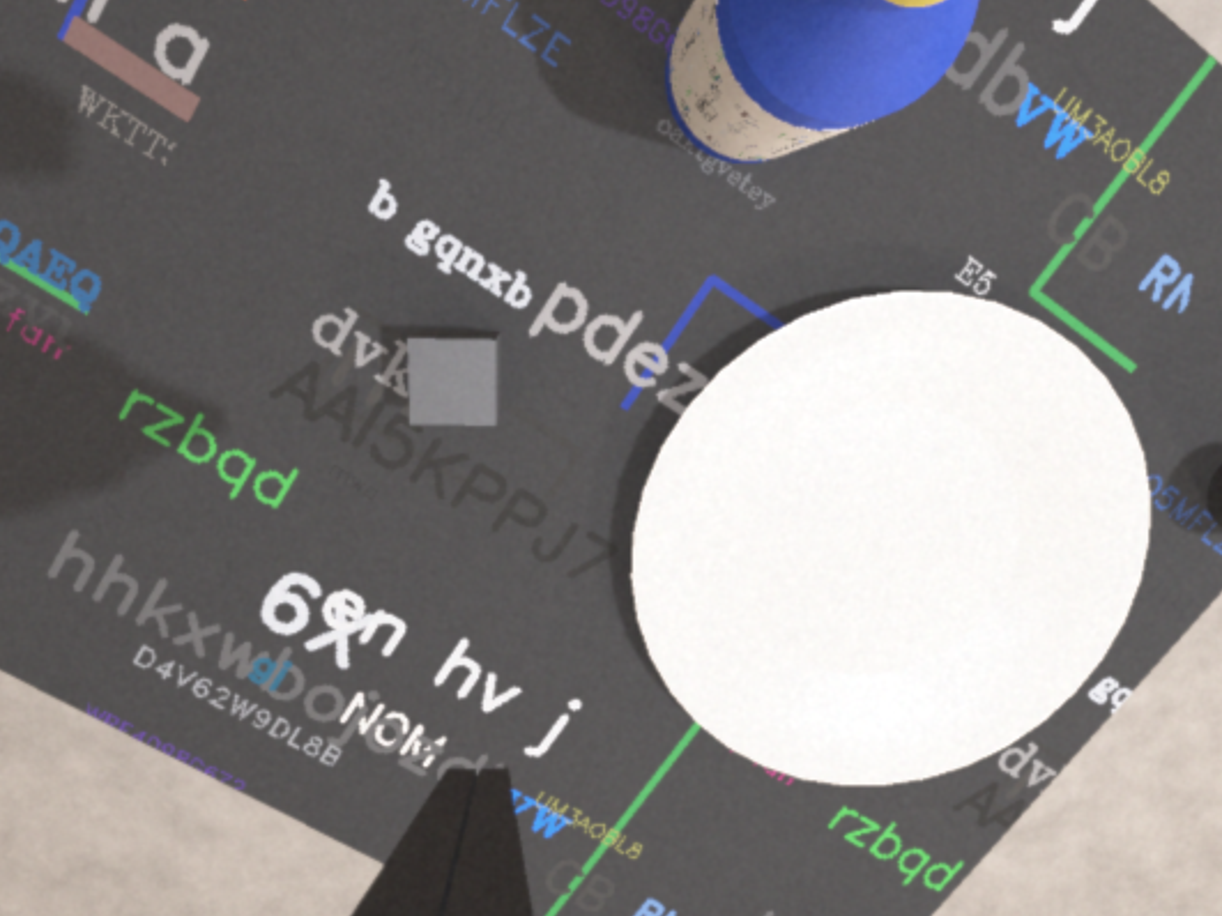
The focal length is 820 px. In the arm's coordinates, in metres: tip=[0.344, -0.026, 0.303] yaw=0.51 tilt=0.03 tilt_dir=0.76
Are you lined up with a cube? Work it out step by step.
Cube: pixel (454, 378)
Where the gripper would land: (522, 436)
Error right in the image ≈ -0.025 m
Error up in the image ≈ 0.031 m
Image right, in the arm's axes = (cos(yaw), sin(yaw)) = (cos(0.51), sin(0.51)) = (0.873, 0.488)
Image up, in the arm's axes = (-sin(yaw), cos(yaw)) = (-0.488, 0.873)
Move = error right × image right + error up × image up = -0.025 × (0.873, 0.488) + 0.031 × (-0.488, 0.873) = (-0.037, 0.015) m
New position = tip + move = (0.344, -0.026) + (-0.037, 0.015) = (0.307, -0.011) m
Distance to move = √((-0.037)² + 0.015²) = 0.040 m
Lined up (within 0.02 m)? 0.040 ≥ 0.02, so no
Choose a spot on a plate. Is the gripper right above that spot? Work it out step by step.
Plate: pixel (891, 539)
Where the gripper would land: (522, 436)
Error right in the image ≈ 0.169 m
Error up in the image ≈ -0.053 m
Image right, in the arm's axes = (cos(yaw), sin(yaw)) = (cos(0.51), sin(0.51)) = (0.873, 0.488)
Image up, in the arm's axes = (-sin(yaw), cos(yaw)) = (-0.488, 0.873)
Move = error right × image right + error up × image up = 0.169 × (0.873, 0.488) + (-0.053) × (-0.488, 0.873) = (0.173, 0.036) m
New position = tip + move = (0.344, -0.026) + (0.173, 0.036) = (0.517, 0.010) m
Distance to move = √(0.173² + 0.036²) = 0.177 m
Lined up (within 0.02 m)? 0.177 ≥ 0.02, so no
